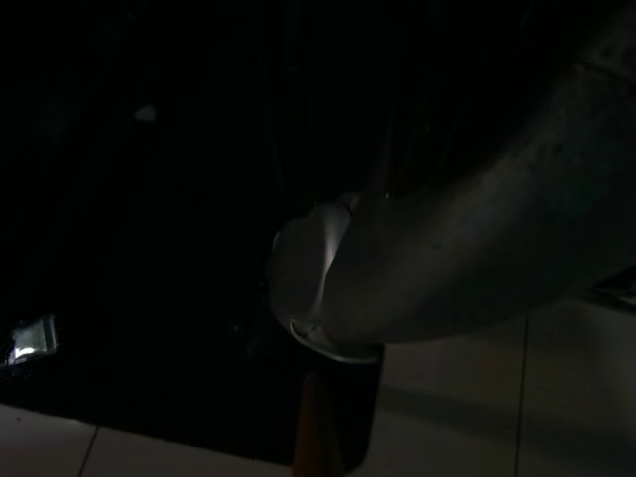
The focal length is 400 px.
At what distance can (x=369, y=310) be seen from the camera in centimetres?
23.3

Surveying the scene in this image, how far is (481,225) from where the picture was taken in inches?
4.16

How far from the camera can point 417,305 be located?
19.7cm

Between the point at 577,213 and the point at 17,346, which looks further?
the point at 17,346

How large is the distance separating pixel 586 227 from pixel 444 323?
0.09m

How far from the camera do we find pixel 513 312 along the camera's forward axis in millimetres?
168

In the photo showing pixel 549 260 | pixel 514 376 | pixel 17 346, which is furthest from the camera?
pixel 514 376

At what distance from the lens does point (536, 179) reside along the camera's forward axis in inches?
4.51

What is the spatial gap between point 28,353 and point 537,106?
0.56 meters

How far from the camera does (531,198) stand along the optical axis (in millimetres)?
128

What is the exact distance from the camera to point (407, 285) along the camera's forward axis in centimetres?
19.3

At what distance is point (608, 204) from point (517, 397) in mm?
554

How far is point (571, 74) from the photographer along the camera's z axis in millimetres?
110

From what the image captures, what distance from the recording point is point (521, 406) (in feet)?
1.89

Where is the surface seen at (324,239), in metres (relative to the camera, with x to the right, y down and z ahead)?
(0.004, -0.004, 0.292)

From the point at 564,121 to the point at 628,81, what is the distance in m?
0.03

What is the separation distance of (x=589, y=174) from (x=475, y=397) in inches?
21.00

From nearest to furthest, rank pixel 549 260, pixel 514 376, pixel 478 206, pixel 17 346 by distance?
1. pixel 478 206
2. pixel 549 260
3. pixel 17 346
4. pixel 514 376

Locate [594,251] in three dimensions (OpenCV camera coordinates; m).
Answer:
(0.099, 0.002, 0.139)

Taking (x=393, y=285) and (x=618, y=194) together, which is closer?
(x=618, y=194)

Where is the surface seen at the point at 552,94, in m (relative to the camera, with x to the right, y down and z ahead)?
(0.052, -0.034, 0.087)

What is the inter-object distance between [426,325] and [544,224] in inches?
3.57
